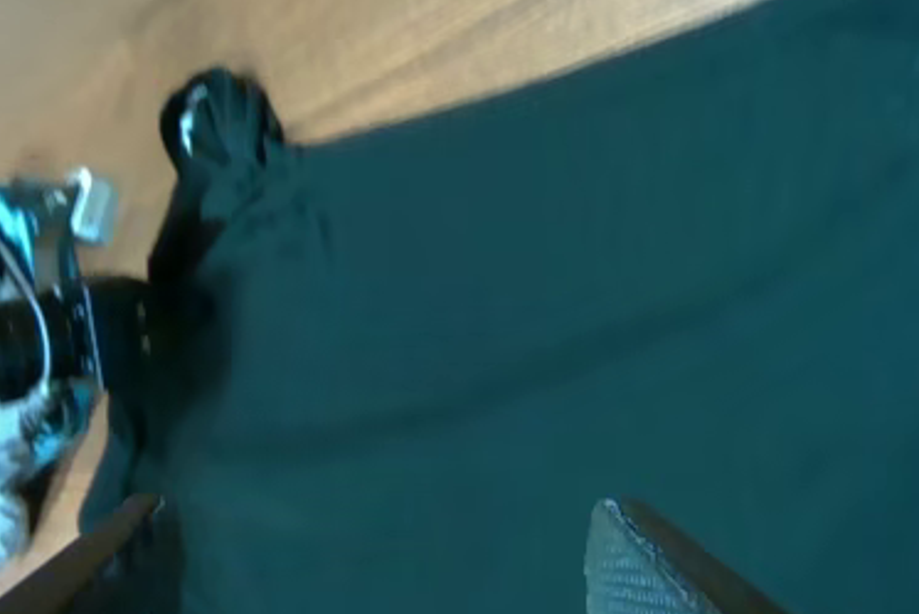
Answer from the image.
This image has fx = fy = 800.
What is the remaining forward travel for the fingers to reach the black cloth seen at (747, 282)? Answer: 7.8 inches.
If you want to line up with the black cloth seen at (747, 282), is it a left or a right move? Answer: Right.
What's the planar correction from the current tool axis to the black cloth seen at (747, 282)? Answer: 5.4 inches right; 2.6 inches down.
